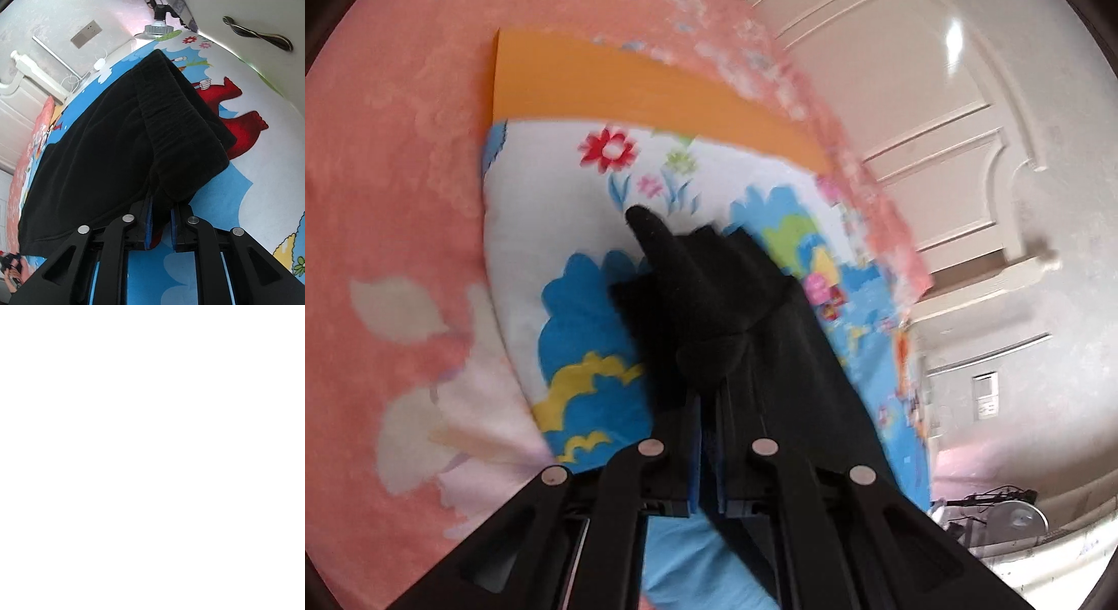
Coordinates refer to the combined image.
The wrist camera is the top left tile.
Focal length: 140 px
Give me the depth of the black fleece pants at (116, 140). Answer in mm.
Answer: 158 mm
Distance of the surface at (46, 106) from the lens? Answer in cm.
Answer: 72.8 cm
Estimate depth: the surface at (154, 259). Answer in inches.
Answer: 4.6 in
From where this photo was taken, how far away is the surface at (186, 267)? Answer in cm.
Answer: 9.8 cm
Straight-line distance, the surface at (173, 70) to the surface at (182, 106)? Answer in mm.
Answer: 77 mm
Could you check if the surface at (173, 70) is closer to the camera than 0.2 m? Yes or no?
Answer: yes
